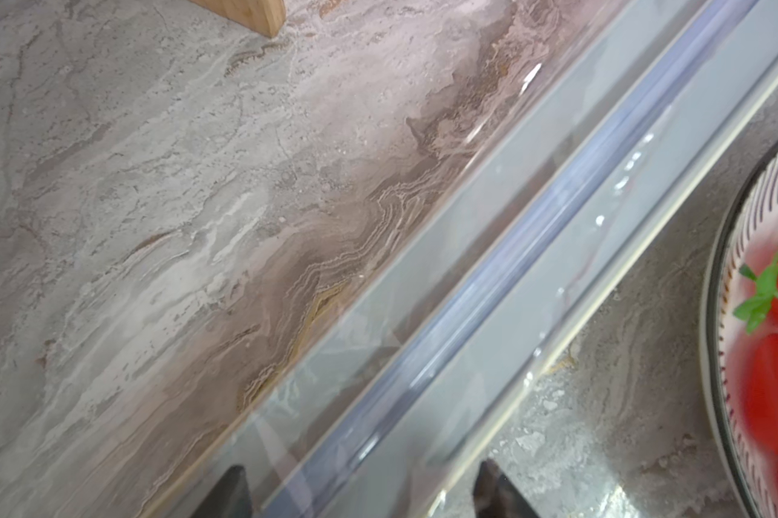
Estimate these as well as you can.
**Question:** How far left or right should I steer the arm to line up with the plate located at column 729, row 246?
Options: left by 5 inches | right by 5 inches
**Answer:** right by 5 inches

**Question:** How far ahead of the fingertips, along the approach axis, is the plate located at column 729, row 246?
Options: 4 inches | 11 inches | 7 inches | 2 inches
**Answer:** 2 inches

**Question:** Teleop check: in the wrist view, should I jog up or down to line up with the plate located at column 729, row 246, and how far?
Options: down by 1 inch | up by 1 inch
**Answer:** up by 1 inch

